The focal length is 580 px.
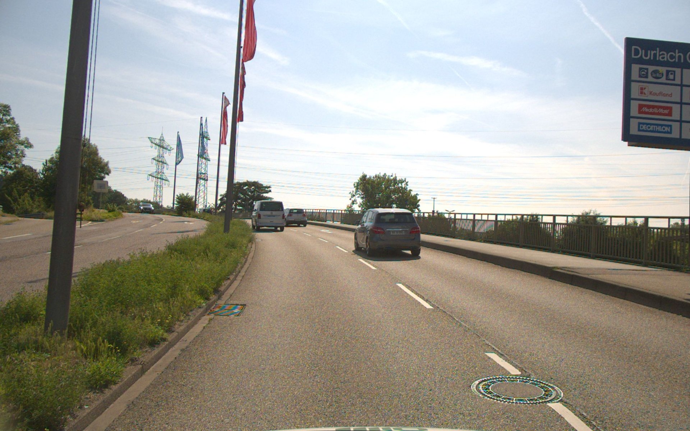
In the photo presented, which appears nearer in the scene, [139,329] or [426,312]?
[139,329]

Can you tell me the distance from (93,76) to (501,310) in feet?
21.3

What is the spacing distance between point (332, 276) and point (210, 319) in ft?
18.4

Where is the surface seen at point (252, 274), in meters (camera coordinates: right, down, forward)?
(-2.40, 1.46, 14.17)

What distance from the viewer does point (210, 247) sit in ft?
48.4

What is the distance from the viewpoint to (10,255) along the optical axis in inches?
627

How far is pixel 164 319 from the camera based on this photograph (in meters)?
6.98

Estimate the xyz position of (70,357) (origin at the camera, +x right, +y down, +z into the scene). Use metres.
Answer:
(-2.49, 1.23, 5.15)

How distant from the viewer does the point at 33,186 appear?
228 feet

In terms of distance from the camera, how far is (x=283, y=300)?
1018cm

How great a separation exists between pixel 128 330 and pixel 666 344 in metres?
5.90

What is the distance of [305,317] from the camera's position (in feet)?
27.8

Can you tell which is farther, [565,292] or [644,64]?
[644,64]

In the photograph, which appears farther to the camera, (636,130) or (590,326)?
(636,130)

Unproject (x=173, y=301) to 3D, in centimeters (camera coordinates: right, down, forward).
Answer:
(-250, 120, 819)

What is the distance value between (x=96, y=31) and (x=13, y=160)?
4216 cm

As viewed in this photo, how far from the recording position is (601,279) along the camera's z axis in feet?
37.3

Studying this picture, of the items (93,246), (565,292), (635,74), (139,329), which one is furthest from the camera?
(93,246)

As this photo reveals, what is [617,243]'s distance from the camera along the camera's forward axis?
1593cm

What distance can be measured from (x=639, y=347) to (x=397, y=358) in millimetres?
2812

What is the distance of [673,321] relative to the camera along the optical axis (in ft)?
26.4

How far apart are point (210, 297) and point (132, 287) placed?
2582 millimetres

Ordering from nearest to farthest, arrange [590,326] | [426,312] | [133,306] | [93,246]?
[133,306] < [590,326] < [426,312] < [93,246]
